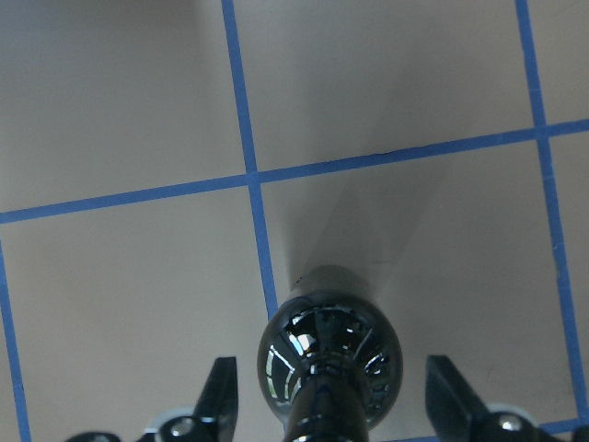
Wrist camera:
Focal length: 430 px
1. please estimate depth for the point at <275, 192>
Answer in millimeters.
364
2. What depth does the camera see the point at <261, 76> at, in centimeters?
36.4
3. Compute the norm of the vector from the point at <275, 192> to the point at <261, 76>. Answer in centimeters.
10.0
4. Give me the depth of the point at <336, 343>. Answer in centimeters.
19.5
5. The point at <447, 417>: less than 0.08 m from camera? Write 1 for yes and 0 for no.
0
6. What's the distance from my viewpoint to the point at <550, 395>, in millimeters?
349
